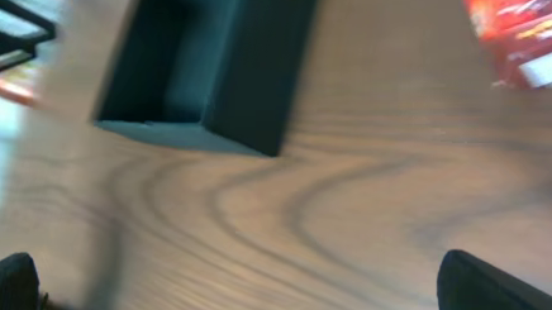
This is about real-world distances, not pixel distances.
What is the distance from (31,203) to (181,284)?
464 mm

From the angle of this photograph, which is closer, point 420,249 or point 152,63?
point 420,249

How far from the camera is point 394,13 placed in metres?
0.30

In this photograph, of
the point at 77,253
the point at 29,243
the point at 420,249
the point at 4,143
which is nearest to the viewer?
the point at 420,249

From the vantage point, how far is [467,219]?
0.23 meters

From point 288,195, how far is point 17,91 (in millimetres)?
858

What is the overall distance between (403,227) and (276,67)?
15.1 centimetres

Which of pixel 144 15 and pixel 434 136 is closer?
pixel 434 136

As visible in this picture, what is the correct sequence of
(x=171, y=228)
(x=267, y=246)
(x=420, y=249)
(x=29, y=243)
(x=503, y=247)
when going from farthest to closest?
(x=29, y=243) → (x=171, y=228) → (x=267, y=246) → (x=420, y=249) → (x=503, y=247)

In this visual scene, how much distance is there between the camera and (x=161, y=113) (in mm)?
466

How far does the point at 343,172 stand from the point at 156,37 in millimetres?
286

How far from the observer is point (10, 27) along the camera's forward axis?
324mm

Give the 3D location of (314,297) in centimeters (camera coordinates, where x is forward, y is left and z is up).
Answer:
(27.8, -2.4, -9.3)

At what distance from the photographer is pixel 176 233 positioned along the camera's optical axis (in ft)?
1.28

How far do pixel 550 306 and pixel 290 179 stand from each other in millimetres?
246

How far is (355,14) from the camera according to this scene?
31.9 cm

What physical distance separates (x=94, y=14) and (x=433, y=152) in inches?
27.52

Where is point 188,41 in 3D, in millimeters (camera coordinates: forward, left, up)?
(470, 104, 134)

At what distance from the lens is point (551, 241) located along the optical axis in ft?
0.68

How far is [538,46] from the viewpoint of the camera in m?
0.19

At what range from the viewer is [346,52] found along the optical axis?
0.32 metres

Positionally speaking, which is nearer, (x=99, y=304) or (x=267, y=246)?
(x=267, y=246)

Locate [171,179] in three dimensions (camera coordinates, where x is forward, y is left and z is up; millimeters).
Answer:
(418, 108, -25)
